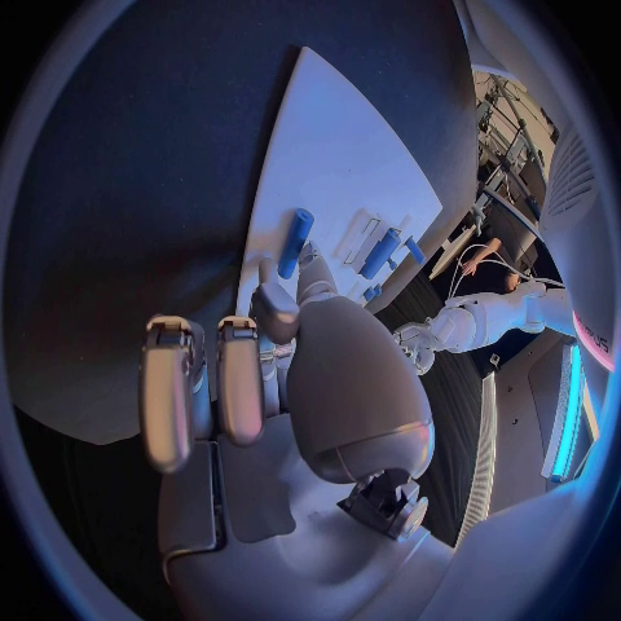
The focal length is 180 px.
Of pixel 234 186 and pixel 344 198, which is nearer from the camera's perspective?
pixel 234 186

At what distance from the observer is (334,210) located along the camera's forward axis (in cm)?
14.2

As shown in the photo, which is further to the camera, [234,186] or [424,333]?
[424,333]

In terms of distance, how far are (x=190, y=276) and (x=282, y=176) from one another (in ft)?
0.281

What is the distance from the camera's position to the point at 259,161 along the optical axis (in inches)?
3.30

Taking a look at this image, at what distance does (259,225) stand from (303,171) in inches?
1.67

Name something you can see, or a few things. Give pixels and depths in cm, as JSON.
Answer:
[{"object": "small blue cylinder", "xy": [294, 241], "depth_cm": 12.6}]

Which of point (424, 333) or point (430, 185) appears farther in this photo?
point (424, 333)

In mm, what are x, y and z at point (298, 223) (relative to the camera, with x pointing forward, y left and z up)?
(117, 5, 49)

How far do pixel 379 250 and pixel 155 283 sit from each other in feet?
0.734

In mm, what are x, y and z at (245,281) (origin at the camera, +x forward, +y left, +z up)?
(148, 54, 20)

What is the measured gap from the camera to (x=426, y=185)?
0.189 m

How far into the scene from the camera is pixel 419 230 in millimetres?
298

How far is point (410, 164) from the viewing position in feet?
0.471

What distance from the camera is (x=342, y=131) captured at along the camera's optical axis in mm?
89

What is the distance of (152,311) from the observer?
0.343ft

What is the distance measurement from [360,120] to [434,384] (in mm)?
1748

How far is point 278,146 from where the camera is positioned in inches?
3.16
